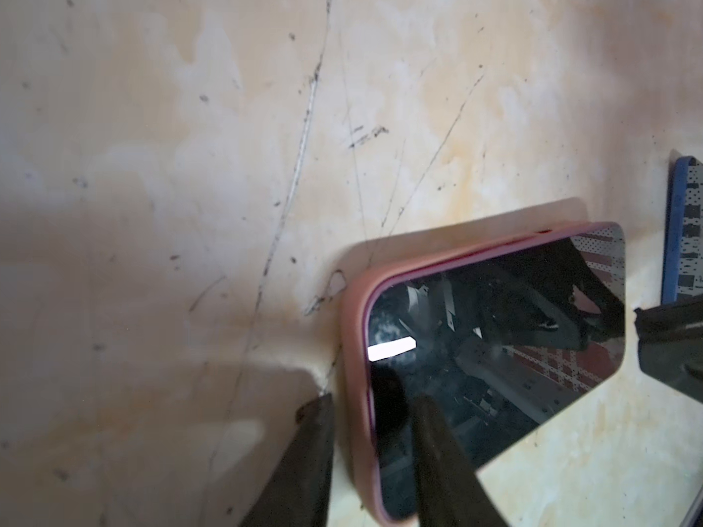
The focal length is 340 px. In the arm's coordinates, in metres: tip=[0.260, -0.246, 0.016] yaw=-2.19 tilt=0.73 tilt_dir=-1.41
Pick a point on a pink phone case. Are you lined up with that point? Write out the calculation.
Pink phone case: pixel (356, 340)
Where the gripper would land if lowered vertically: (368, 419)
Gap right in the picture ~ -0.003 m
Gap up in the picture ~ 0.021 m
Picture right, in the arm's axes = (cos(yaw), sin(yaw)) = (cos(-2.19), sin(-2.19)) = (-0.580, -0.814)
Picture up, in the arm's axes = (-sin(yaw), cos(yaw)) = (0.814, -0.580)
Move = gap right * picture right + gap up * picture up = -0.003 * (-0.580, -0.814) + 0.021 * (0.814, -0.580) = (0.019, -0.010) m
New position = tip + move = (0.260, -0.246) + (0.019, -0.010) = (0.279, -0.256) m
Distance to move = sqrt(0.019**2 + (-0.010)**2) = 0.021 m
Lined up (within 0.02 m)? 0.021 >= 0.02, so no
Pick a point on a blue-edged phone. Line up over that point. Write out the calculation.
Blue-edged phone: pixel (690, 230)
Where the gripper would land if lowered vertically: (368, 419)
Gap right in the picture ~ 0.278 m
Gap up in the picture ~ 0.052 m
Picture right, in the arm's axes = (cos(yaw), sin(yaw)) = (cos(-2.19), sin(-2.19)) = (-0.580, -0.814)
Picture up, in the arm's axes = (-sin(yaw), cos(yaw)) = (0.814, -0.580)
Move = gap right * picture right + gap up * picture up = 0.278 * (-0.580, -0.814) + 0.052 * (0.814, -0.580) = (-0.119, -0.256) m
New position = tip + move = (0.260, -0.246) + (-0.119, -0.256) = (0.141, -0.502) m
Distance to move = sqrt((-0.119)**2 + (-0.256)**2) = 0.282 m
Already lined up (within 0.02 m)? 0.282 >= 0.02, so no
